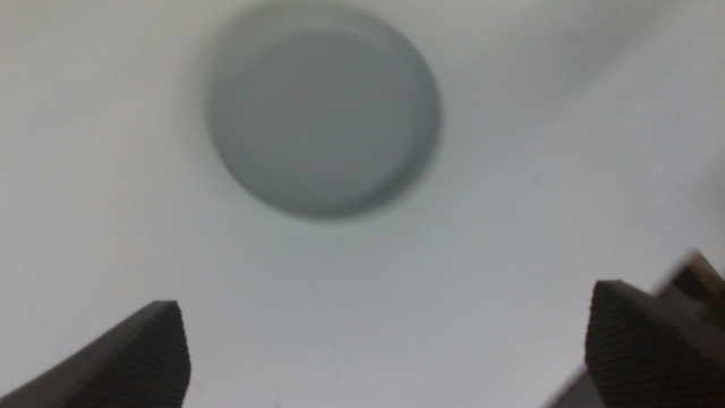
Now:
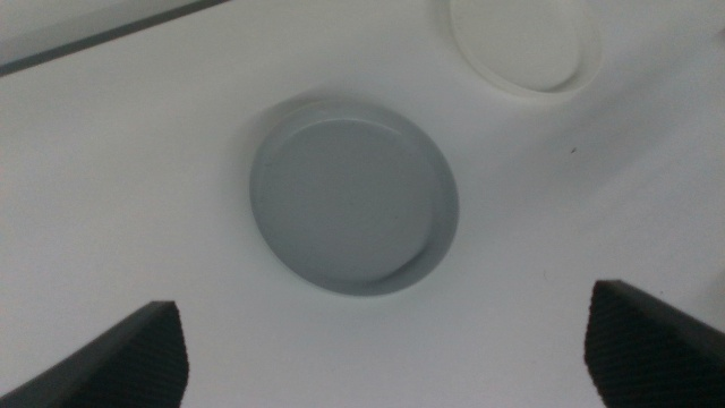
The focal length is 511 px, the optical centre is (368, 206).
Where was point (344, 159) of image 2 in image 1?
[312, 72]
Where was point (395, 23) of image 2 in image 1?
out of view
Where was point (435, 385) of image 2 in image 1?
[429, 300]
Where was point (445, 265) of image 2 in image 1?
[431, 177]
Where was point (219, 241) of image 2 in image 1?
[187, 179]
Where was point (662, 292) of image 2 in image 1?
[662, 178]
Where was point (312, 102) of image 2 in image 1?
[268, 10]
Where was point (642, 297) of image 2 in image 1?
on the gripper
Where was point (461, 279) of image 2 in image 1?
[449, 189]
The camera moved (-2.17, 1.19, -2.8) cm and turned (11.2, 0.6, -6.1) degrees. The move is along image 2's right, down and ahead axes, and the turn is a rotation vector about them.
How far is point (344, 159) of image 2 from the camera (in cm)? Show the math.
Match in image 1: (312, 72)
Lens distortion: small
Corrected for the turn = (312, 72) rotated by (-11.2, -0.6, 6.1) degrees = (317, 169)
Parallax in x = 317 − 344 = -27 px
Pixels from centre = 317 − 368 = -51 px
Depth = (focal length × move right − pixels from centre × move ahead) ÷ parallax = (511 × (-2.17) − (-51) × (-2.8)) ÷ (-27) = (-1108.87 − 142.8) ÷ (-27) = -1251.67 ÷ (-27) = 46.4 cm
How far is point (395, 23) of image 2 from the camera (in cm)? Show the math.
Match in image 1: out of view, so can't triangulate
Depth by eye ≈ 55.4 cm
